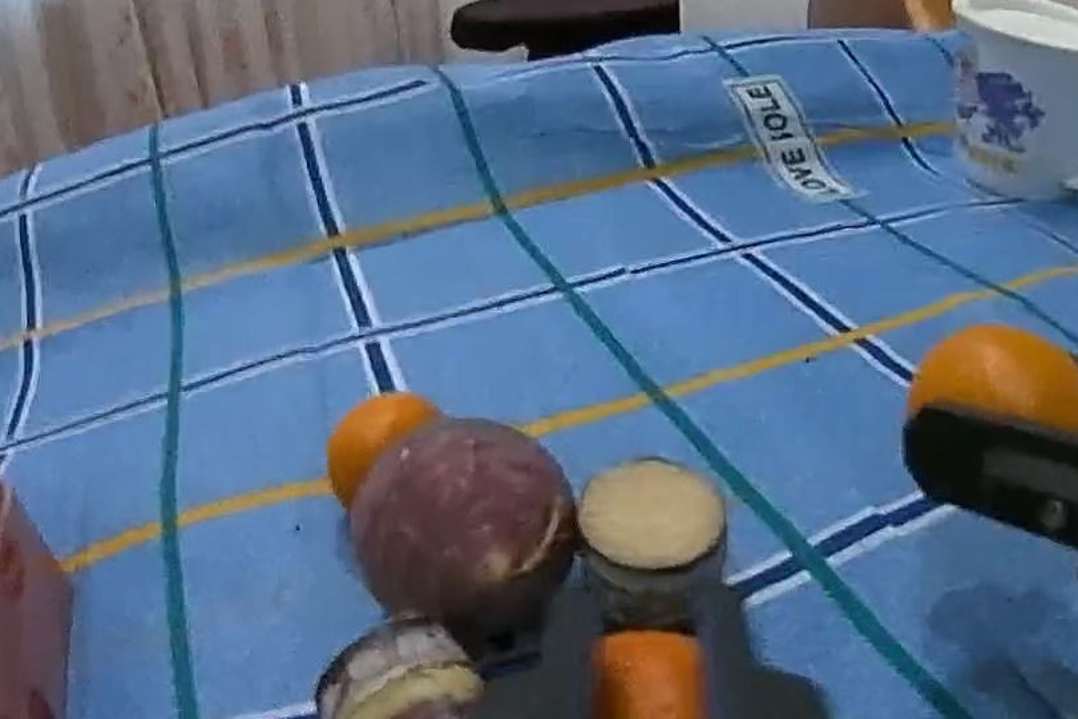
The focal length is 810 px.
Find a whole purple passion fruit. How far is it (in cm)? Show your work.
Position in the image: (464, 521)
Endpoints: (360, 485), (570, 564)
Span in pixels = √((570 − 360)² + (564 − 485)²) = 224 px
Physical span ≈ 4.8 cm
Depth = focal length × physical span ÷ span in pixels = 810 × 4.8 ÷ 224 = 17.4 cm
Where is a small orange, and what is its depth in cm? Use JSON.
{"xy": [1002, 371], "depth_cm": 14.3}
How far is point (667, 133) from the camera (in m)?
0.394
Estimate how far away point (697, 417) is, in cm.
24.7
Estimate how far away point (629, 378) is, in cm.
26.4
